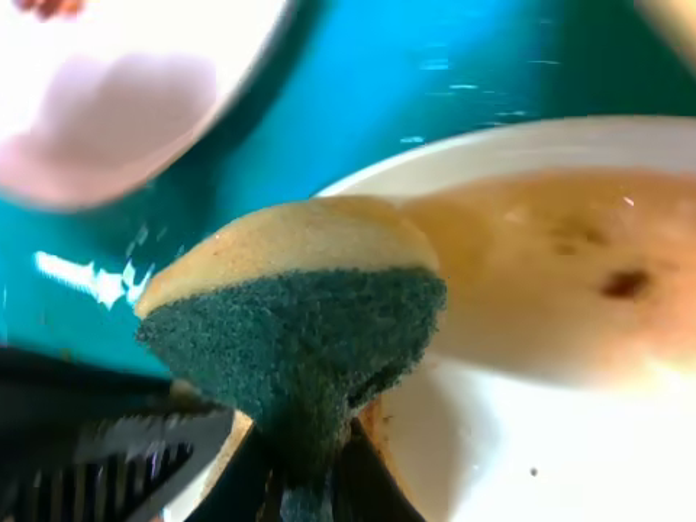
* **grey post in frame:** NO
* **can see the yellow-and-green sponge:** YES
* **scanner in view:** NO
